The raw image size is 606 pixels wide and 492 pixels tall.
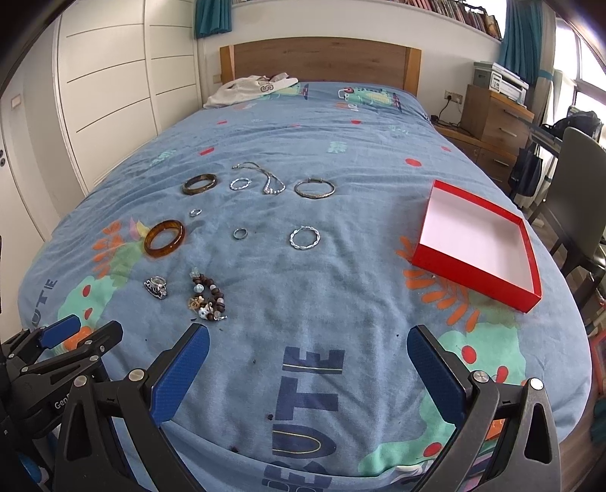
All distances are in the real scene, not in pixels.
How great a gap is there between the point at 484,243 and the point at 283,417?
385 mm

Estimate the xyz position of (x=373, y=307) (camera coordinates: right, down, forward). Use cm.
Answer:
(7.0, 5.2, 24.1)

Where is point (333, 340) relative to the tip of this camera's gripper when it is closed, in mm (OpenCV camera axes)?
(24, 44, 91)

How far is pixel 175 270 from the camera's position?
28.4cm

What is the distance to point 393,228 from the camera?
32.7 cm

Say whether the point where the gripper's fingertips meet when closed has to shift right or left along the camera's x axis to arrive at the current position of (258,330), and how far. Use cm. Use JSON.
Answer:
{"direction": "left", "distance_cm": 5.2}

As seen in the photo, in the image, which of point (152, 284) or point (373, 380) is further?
point (152, 284)

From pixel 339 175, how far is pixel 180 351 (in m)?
0.422

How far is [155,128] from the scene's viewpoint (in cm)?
115.9

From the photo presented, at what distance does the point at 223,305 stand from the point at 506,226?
0.489m

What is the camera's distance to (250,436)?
0.164m

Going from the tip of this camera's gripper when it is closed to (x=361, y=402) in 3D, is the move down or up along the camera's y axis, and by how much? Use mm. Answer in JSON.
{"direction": "down", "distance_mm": 94}

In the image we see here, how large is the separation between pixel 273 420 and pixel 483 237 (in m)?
0.405

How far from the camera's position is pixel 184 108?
140.7 centimetres

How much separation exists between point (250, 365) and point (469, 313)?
0.832 feet

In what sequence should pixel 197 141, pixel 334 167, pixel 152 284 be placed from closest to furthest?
pixel 152 284
pixel 334 167
pixel 197 141

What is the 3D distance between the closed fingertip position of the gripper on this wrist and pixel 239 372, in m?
0.122

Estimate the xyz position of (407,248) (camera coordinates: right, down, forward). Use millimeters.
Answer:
(135, -13, 300)

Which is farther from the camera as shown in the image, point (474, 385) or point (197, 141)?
point (197, 141)

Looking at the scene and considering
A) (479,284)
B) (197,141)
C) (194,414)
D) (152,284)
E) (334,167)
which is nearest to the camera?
(194,414)

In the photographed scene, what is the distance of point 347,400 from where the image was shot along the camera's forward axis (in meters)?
0.182

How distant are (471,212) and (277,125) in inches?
25.61

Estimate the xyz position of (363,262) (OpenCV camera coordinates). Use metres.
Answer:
(0.067, 0.006, 0.280)

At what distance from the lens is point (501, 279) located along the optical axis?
212 millimetres

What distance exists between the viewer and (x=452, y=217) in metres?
0.355

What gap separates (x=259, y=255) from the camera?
0.970ft

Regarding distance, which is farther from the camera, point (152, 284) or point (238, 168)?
point (238, 168)
